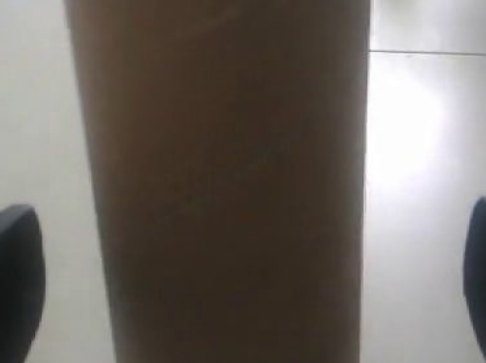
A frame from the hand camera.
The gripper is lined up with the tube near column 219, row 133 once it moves 6 mm left and 39 mm up.
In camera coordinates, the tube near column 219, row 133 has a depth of 83 mm.
